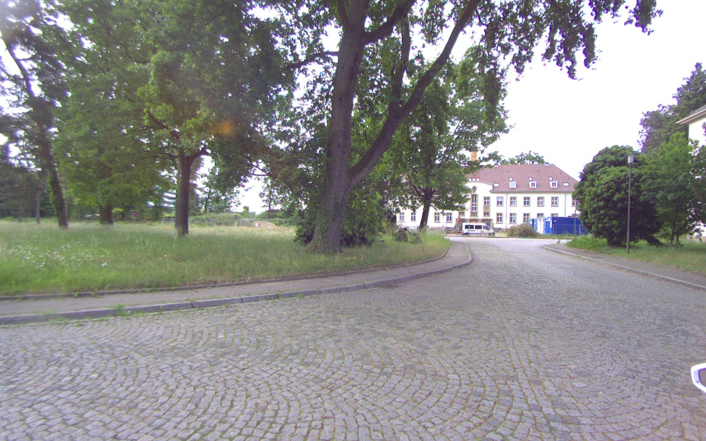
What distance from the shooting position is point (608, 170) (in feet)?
74.7

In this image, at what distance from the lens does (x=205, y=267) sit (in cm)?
997

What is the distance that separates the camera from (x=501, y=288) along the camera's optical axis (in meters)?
8.98

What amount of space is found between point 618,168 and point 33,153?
40.6 meters

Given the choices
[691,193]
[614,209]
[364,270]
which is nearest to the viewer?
[364,270]

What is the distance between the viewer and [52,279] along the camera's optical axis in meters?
7.68

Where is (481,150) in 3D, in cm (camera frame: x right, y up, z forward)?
(1427, 750, 4053)

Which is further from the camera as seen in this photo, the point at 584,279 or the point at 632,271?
the point at 632,271

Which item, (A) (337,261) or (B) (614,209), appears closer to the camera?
(A) (337,261)

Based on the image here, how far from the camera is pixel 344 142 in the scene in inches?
549

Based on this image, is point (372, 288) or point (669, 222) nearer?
point (372, 288)

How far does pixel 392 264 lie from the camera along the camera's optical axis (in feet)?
43.3

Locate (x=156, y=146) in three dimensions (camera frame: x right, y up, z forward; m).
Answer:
(-13.00, 4.71, 24.26)

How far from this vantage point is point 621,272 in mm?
12866

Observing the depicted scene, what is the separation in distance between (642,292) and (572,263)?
6.98 meters

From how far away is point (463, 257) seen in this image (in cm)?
1712

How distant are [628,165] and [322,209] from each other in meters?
21.1

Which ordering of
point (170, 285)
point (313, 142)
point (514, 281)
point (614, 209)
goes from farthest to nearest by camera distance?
point (614, 209)
point (313, 142)
point (514, 281)
point (170, 285)

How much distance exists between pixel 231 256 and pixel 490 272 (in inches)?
340

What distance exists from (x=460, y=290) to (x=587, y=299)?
2635mm

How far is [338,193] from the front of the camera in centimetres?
1461

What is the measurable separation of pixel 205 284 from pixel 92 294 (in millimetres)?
2171

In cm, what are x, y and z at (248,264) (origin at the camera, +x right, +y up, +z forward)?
(-294, -121, 1029)
